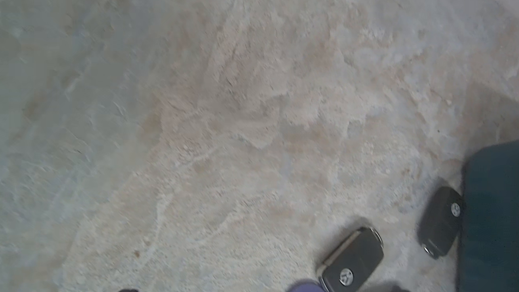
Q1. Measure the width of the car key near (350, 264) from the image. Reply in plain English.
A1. I'd say 3.5 centimetres.

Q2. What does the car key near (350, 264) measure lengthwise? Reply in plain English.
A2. Approximately 6.6 centimetres.

